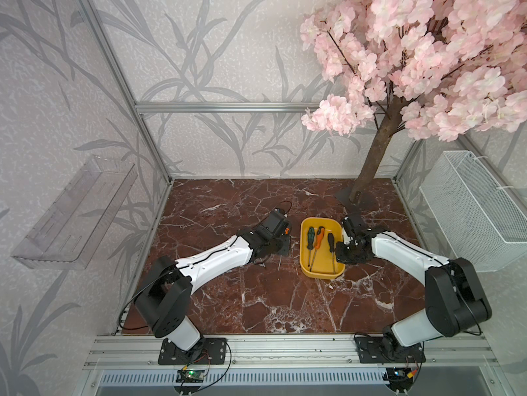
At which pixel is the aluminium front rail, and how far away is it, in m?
(246, 352), 0.762 m
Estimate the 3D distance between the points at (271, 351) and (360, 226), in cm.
47.6
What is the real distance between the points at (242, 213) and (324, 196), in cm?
39.6
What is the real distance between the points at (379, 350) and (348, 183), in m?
0.716
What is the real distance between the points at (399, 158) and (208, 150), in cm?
92.6
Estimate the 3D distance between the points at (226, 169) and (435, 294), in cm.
100.6
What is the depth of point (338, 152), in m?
1.166
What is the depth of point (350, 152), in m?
1.160
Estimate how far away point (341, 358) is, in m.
0.741
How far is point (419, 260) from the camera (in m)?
0.512
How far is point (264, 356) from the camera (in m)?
0.742
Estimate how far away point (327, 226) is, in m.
1.022
